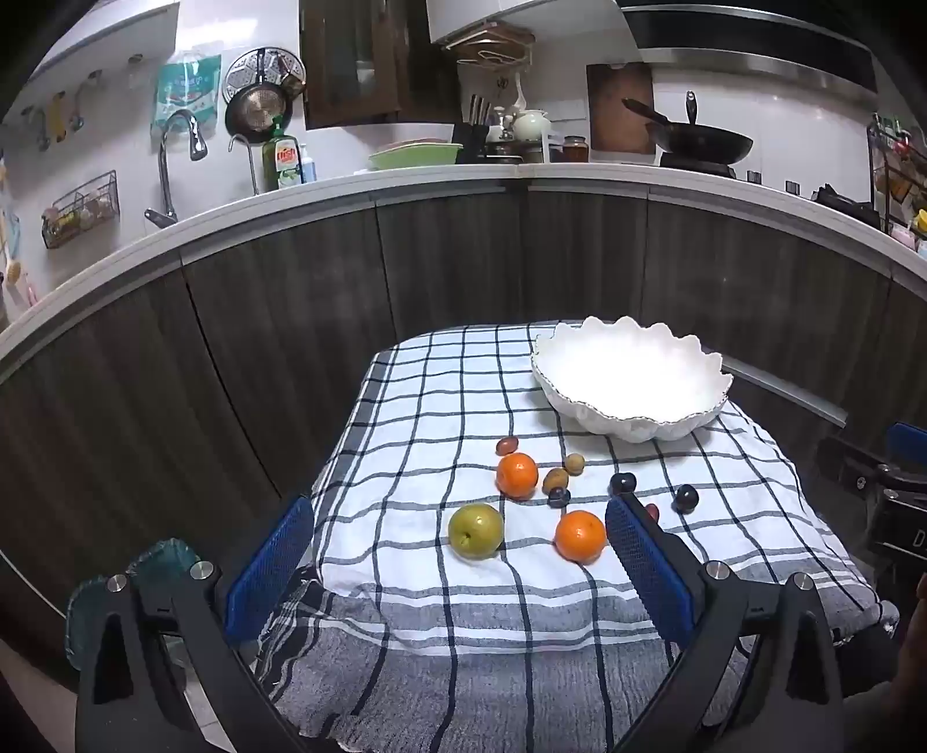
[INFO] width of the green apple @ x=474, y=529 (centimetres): 4.5
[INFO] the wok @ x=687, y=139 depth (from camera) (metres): 0.581
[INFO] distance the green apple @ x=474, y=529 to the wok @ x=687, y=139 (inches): 38.8
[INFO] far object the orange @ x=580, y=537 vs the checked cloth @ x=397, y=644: orange
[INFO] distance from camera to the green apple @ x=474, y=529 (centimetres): 27.4
